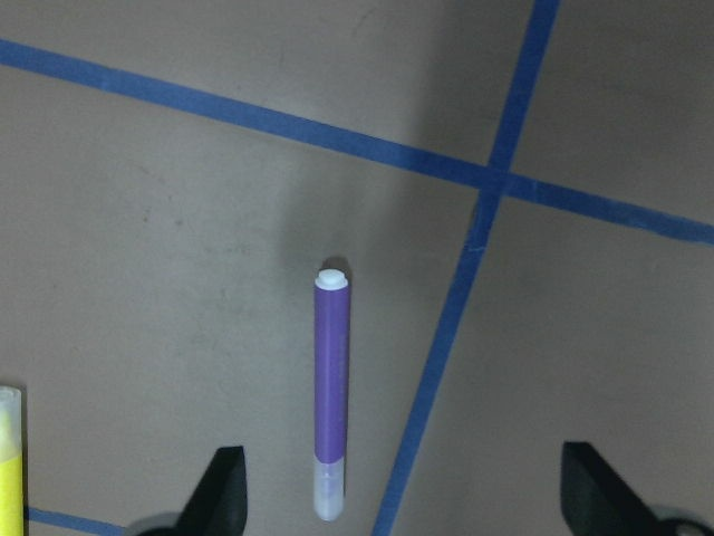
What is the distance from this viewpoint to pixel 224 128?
221mm

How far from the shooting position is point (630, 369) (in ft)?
0.840

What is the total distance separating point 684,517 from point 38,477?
0.355m

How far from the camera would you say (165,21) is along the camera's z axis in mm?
208

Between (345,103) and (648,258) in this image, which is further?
(648,258)

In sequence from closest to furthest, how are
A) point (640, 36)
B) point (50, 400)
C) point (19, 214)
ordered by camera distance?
1. point (640, 36)
2. point (19, 214)
3. point (50, 400)

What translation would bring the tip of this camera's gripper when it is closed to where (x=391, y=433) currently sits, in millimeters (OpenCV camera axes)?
(4, 28, 109)

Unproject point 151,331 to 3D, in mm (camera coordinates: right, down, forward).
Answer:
(-101, 30, 251)

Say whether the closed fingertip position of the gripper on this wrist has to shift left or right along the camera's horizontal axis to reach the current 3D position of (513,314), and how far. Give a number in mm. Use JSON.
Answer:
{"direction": "right", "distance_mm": 61}

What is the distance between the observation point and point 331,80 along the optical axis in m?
0.215

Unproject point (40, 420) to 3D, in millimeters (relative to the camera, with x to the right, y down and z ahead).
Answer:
(-165, 78, 267)

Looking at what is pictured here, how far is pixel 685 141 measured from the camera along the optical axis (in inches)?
8.73

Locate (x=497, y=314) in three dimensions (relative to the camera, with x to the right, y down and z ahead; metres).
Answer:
(0.066, 0.021, 0.248)

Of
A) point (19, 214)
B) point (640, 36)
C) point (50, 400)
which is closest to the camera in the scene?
point (640, 36)

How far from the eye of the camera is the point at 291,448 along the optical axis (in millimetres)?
272

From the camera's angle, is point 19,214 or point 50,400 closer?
point 19,214

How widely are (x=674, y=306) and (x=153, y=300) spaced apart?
0.248m

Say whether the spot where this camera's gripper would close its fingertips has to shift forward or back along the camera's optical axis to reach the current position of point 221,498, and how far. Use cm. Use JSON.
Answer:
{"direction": "back", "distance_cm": 3.9}

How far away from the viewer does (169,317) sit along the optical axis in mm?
249

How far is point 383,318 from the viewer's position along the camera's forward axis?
249 mm

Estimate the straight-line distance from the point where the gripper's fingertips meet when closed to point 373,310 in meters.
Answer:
0.095

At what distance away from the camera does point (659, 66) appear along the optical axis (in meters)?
0.213

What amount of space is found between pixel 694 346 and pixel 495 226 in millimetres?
119

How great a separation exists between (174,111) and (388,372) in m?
0.155

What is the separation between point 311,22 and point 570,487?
0.619ft

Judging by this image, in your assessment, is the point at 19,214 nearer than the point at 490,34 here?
No

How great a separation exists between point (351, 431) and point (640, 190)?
0.180m
